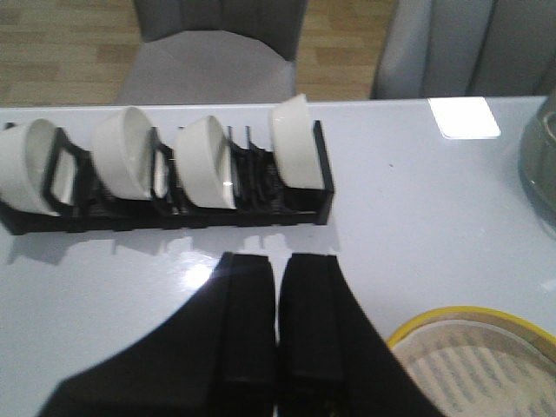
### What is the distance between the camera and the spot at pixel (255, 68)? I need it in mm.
It's 1223 mm away.

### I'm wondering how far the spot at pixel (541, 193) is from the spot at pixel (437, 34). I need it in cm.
Looks like 36.9 cm.

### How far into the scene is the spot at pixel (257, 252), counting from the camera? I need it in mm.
552 mm, roughly.

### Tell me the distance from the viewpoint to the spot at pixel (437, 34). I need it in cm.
80.6 cm from the camera.

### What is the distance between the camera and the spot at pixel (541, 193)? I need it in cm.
59.6 cm, roughly.

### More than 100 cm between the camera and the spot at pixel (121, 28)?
Yes.

